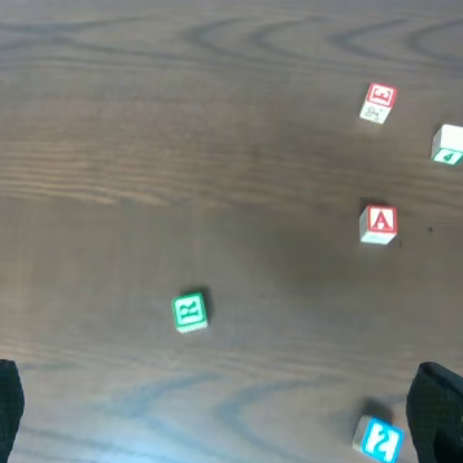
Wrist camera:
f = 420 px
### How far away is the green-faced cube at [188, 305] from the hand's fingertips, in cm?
32.0

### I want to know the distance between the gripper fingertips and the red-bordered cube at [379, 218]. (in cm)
38.2

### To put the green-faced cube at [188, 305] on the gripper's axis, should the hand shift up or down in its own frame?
down

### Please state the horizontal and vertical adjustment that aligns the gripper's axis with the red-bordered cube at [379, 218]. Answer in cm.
17.3 to the right and 10.4 down

